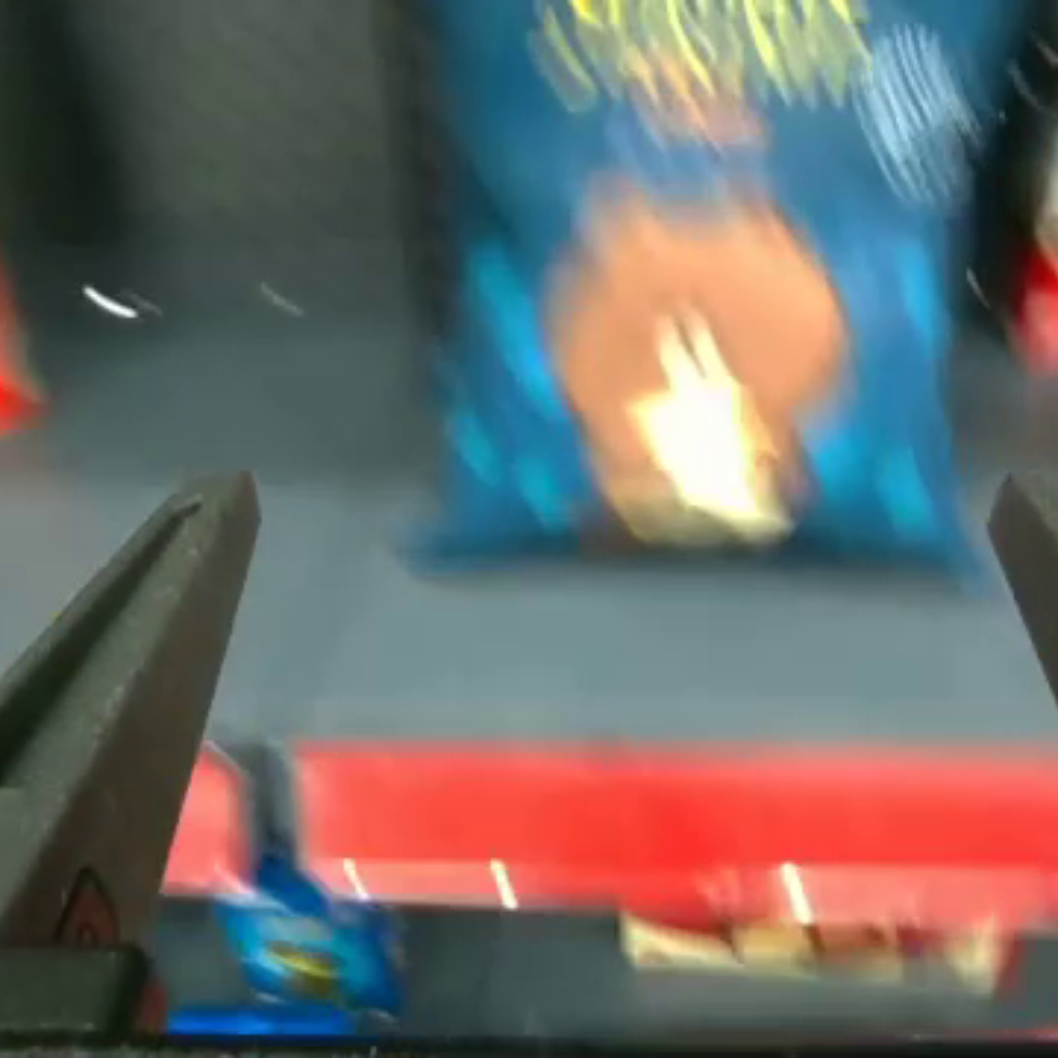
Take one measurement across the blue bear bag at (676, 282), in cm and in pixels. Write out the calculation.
Actual size ≈ 15.6 cm
Opposite edges: (462, 282), (956, 282)
Apparent size = 956 - 462 = 494 px
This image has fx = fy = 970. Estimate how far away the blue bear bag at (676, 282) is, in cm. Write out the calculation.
Distance from the camera = focal length × actual size / apparent size = 970 × 15.6 / 494 = 30.6 cm
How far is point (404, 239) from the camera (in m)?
0.50
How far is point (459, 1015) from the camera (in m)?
0.63
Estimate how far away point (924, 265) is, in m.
0.30
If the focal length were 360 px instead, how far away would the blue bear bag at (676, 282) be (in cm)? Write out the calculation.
Distance from the camera = focal length × actual size / apparent size = 360 × 15.6 / 494 = 11.4 cm
